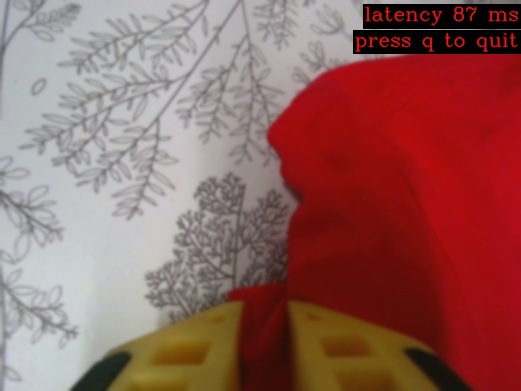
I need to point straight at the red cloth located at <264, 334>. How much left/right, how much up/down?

left: 0.001m, then down: 0.004m

